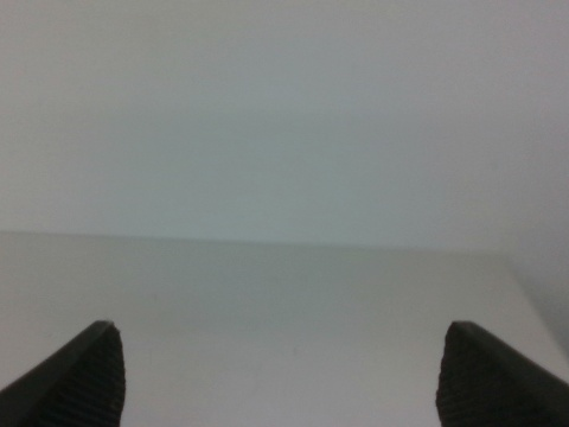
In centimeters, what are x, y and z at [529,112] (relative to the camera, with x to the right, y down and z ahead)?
(26.6, -11.1, 60.3)

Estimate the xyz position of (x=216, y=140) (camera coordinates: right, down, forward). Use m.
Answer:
(-0.080, -0.085, 0.624)

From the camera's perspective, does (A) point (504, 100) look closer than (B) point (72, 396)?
No

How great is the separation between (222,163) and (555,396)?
22.37 inches

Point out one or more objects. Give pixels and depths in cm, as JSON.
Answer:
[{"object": "bare table", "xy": [268, 295], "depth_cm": 54.9}]

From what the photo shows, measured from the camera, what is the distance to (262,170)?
637 mm

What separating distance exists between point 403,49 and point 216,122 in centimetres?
22.0

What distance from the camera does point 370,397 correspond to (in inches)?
16.66

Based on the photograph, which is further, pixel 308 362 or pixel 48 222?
pixel 48 222

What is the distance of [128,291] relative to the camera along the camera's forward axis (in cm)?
55.0

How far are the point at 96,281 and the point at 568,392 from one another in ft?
1.763

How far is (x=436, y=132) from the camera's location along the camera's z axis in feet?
2.017

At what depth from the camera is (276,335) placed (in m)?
0.492

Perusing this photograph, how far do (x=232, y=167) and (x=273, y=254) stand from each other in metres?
0.114

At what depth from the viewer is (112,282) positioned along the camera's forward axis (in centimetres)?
56.3

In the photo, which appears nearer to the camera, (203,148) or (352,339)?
(352,339)

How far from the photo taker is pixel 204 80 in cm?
59.6

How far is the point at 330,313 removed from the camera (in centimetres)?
52.4
